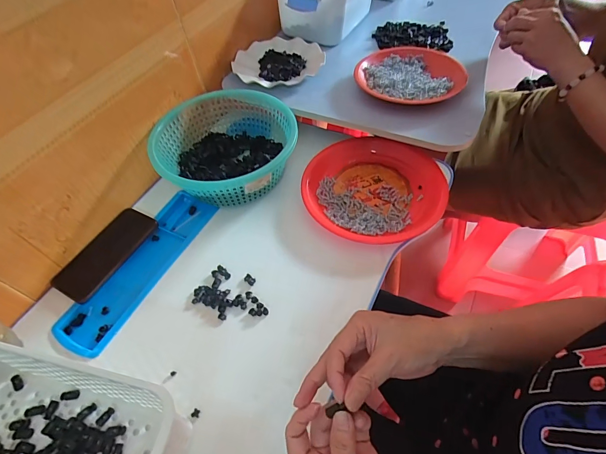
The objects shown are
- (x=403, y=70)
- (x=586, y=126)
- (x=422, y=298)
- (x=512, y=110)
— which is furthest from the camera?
(x=422, y=298)

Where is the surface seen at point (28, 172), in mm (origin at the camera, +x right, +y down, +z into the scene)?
(-374, -74, 468)

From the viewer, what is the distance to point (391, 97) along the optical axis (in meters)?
0.60

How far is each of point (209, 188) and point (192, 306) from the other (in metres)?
0.17

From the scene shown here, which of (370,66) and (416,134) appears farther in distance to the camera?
(370,66)

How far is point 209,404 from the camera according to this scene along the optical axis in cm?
40.9

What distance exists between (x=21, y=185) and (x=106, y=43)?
238 mm

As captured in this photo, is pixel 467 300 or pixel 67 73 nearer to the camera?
pixel 67 73

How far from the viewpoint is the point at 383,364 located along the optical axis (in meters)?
0.30

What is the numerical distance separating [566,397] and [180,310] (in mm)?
432

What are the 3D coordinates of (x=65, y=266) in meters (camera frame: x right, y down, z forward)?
(-0.377, 0.062, 0.544)

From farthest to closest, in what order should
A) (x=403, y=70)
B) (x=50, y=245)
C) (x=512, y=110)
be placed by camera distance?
(x=512, y=110) → (x=403, y=70) → (x=50, y=245)

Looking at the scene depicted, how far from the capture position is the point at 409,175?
601 millimetres

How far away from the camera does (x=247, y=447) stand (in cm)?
38.2

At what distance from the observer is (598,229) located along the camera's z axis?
81.6cm

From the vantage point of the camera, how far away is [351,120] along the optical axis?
1.947 feet

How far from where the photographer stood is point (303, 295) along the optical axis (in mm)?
486

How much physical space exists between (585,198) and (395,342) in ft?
2.04

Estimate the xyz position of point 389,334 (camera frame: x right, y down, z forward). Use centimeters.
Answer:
(7.8, 9.7, 31.1)

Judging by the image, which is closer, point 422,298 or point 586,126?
point 586,126

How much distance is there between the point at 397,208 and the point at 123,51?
49.7cm

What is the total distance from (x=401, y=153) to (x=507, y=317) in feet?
1.16

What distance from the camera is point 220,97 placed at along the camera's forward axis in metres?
0.66
